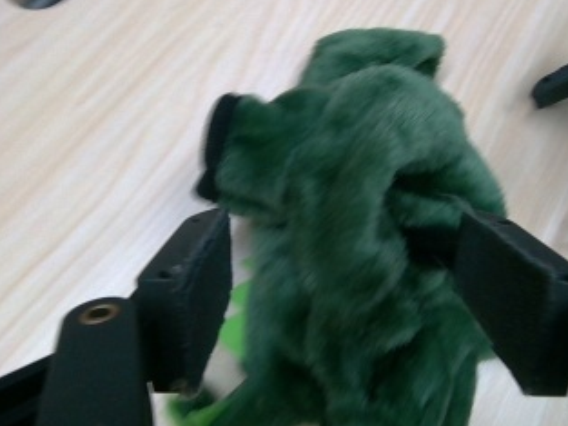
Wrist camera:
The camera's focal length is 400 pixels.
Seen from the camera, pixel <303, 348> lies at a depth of 151 mm.
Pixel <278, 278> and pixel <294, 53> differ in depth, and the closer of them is pixel <278, 278>.
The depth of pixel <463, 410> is 154 mm.
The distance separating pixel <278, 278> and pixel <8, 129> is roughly 208 mm.
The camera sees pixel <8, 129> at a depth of 253 mm.
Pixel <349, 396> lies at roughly 135 mm from the camera.
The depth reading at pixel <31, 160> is 245 mm.
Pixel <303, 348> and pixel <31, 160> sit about 203 mm from each other.
